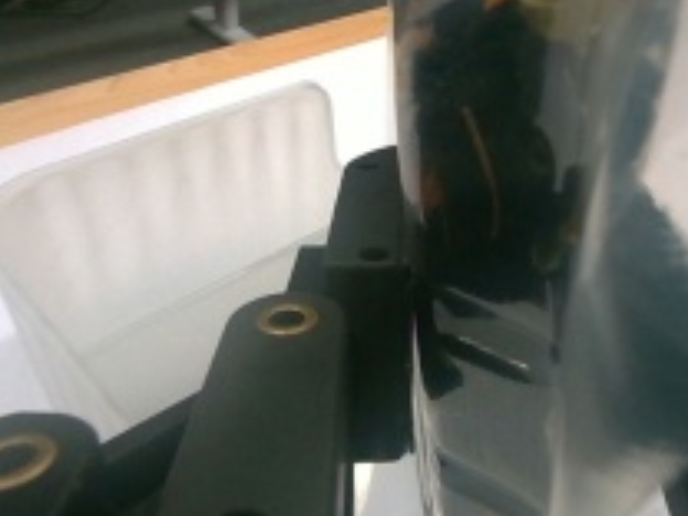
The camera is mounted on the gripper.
Now determine: the bag at (511, 213) or the surface at (200, 133), which is farther from the camera?
Answer:
surface at (200, 133)
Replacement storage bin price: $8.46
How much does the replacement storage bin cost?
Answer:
The replacement storage bin costs $8.46.
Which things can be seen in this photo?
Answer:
Black gripper, shiny package, clear plastic container, white tabletop
Who is nearer to the camera, the surface at (100, 1) or the surface at (365, 44)?
Answer:
surface at (365, 44)
Roughly how far is the bag at (511, 213) from the surface at (74, 4) in the actual scene? (in millimeters)
Answer:
2279
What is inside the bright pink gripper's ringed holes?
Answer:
The gripper is black, not bright pink, and its ringed holes look dark inside.
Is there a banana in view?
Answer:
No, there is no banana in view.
